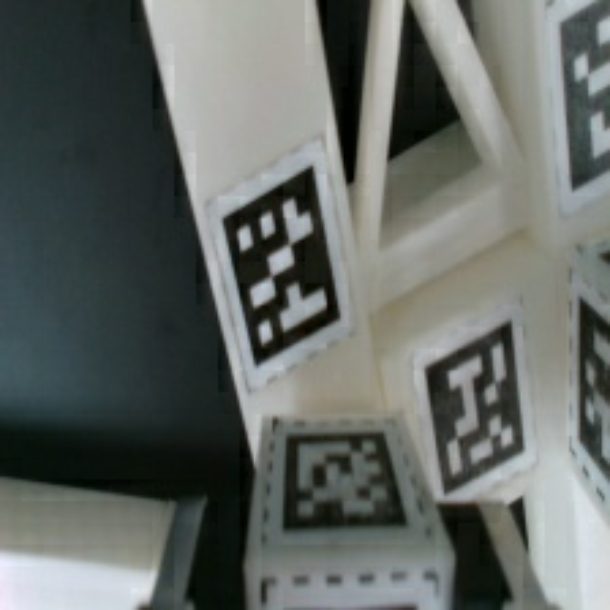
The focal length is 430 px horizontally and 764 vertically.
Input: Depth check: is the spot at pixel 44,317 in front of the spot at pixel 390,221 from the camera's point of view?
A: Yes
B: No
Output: B
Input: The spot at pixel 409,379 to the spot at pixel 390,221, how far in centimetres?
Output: 2.2 cm
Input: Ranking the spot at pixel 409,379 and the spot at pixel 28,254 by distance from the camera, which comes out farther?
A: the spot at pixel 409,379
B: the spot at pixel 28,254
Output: B
